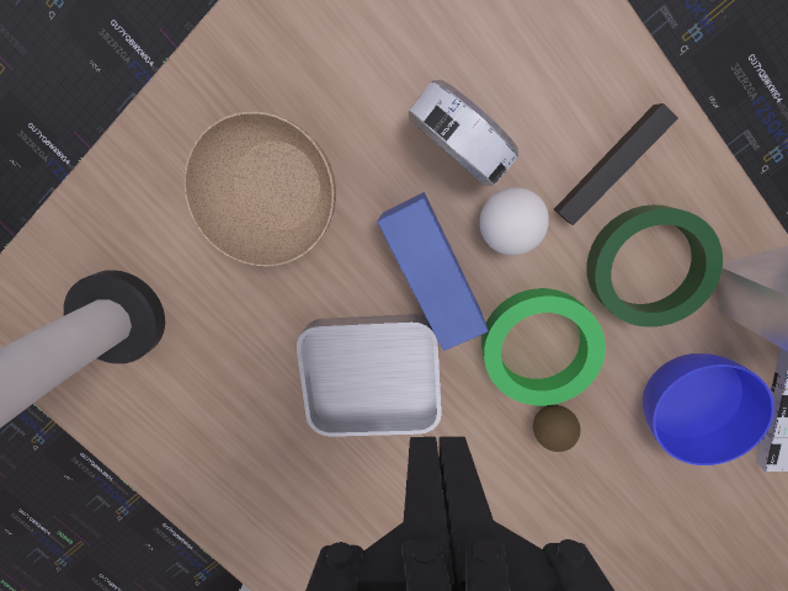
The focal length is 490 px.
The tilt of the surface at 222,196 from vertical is 38°.
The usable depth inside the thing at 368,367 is 0.7 inches.
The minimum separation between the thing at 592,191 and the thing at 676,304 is 1.0 inches.
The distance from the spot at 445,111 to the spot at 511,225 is 4.0 inches.
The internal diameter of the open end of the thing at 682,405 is 3.8 inches.
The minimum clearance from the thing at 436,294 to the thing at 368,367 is 0.2 inches.
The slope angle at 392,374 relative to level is 0°.
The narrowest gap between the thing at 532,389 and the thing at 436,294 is 0.3 inches.
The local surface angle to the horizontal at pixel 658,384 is 84°.
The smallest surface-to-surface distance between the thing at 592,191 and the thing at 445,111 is 2.5 inches.
